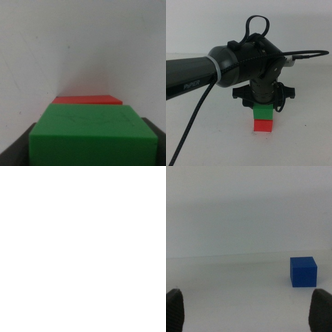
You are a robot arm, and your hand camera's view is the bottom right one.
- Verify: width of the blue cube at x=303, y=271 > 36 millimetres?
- Yes
